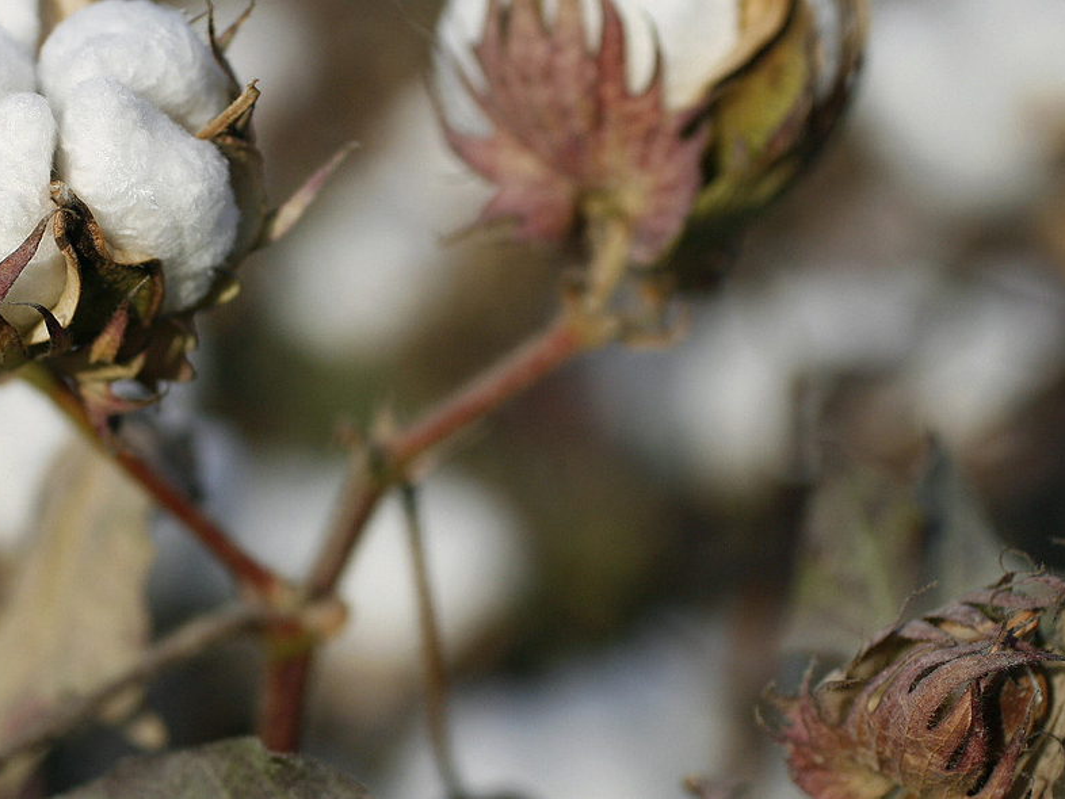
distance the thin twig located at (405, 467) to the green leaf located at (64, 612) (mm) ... 73
